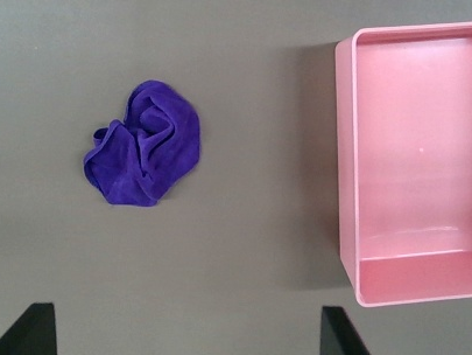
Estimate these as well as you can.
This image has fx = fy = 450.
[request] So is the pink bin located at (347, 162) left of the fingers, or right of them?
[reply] I'd say right.
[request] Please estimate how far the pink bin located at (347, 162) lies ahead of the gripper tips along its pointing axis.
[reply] Looks like 37.1 cm.
